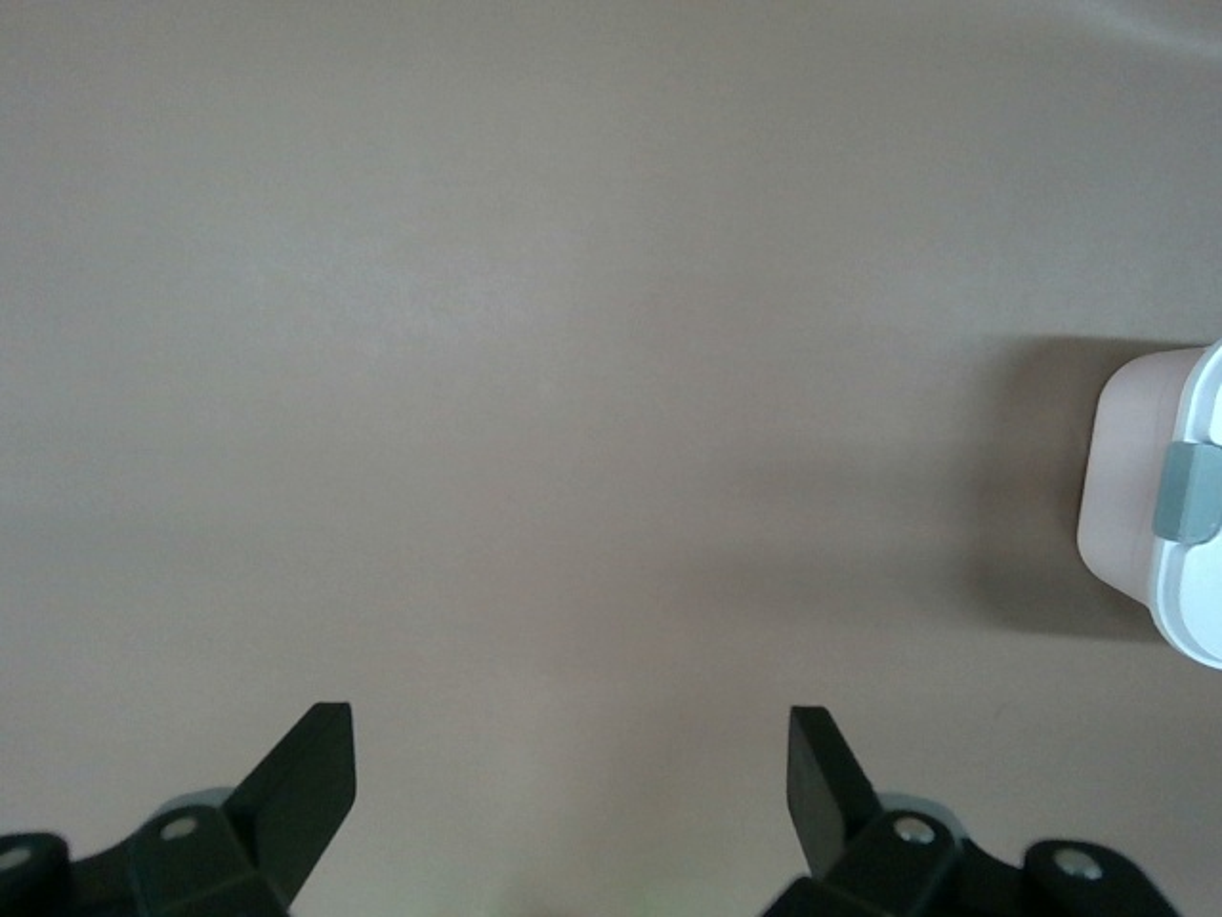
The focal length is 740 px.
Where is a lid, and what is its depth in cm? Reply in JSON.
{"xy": [1186, 577], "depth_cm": 48.2}
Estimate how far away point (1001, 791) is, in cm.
67.1
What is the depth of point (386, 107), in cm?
60.3
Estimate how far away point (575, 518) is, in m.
0.646
